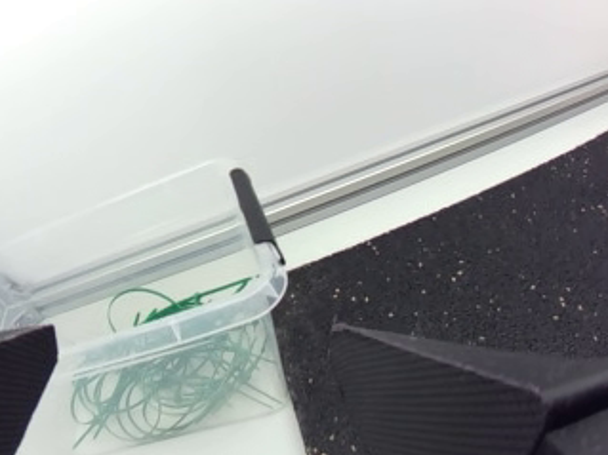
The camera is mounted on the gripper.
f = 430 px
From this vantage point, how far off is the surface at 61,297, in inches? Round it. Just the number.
20

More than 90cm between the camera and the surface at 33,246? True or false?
False

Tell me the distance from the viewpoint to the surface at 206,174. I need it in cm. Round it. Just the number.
54

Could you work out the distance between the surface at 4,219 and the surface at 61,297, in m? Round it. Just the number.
0.14

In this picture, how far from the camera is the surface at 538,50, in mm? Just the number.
592

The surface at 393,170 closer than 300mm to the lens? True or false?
False

